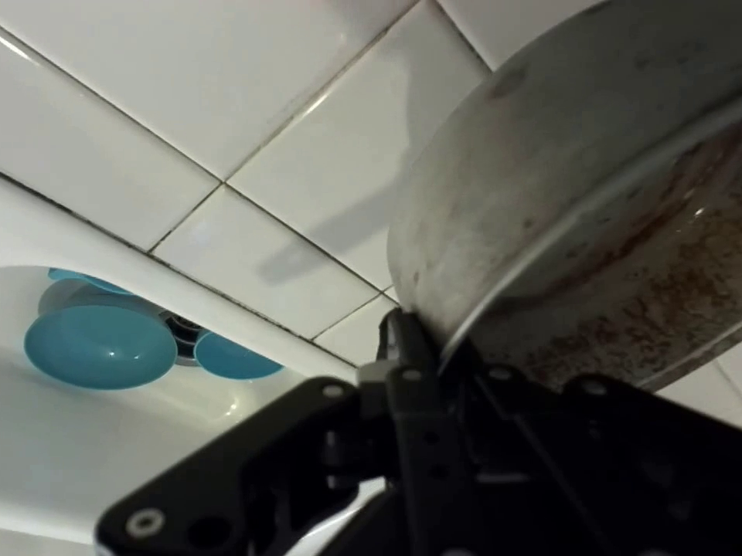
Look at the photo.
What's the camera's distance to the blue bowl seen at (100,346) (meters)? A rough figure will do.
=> It's about 0.59 m away.
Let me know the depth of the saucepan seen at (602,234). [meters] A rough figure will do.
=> It's roughly 0.21 m from the lens.
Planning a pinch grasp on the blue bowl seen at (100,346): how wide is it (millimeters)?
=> Looks like 145 mm.
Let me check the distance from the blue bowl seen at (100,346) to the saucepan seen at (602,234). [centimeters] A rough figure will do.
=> Looks like 51 cm.
